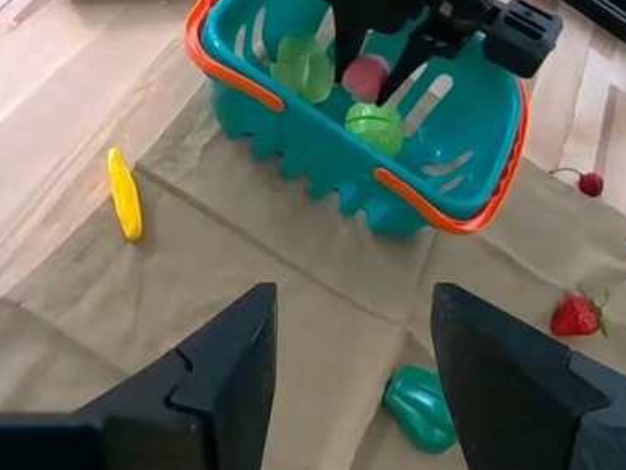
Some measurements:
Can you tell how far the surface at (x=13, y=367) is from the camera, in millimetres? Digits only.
291
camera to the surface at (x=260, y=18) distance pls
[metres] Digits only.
0.400
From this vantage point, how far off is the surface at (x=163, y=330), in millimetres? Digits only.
326
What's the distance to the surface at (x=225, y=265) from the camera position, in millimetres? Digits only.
356
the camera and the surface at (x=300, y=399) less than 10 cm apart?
no
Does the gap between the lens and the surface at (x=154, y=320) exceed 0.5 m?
no
